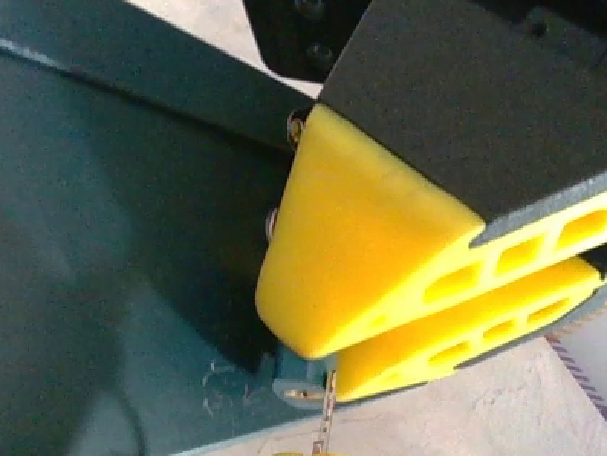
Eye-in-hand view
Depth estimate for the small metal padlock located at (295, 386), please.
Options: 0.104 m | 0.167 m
0.104 m
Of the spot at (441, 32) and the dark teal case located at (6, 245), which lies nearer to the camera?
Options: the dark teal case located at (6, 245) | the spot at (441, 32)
the dark teal case located at (6, 245)
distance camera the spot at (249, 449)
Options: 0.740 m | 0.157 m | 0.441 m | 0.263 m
0.263 m
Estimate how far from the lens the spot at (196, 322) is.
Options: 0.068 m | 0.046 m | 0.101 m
0.101 m
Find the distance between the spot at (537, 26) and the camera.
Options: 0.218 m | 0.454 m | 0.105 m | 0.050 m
0.105 m
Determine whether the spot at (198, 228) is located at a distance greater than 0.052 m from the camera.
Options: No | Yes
Yes
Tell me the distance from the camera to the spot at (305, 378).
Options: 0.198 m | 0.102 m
0.102 m
